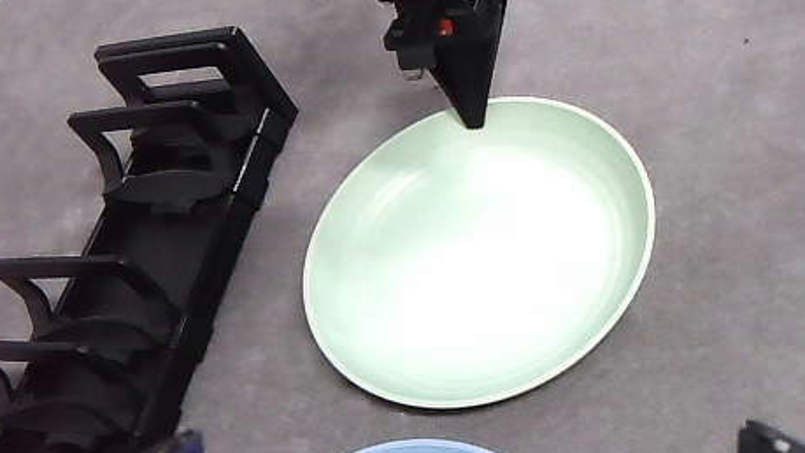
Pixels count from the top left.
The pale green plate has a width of 20.1 cm.
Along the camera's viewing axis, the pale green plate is 45.1 cm out.
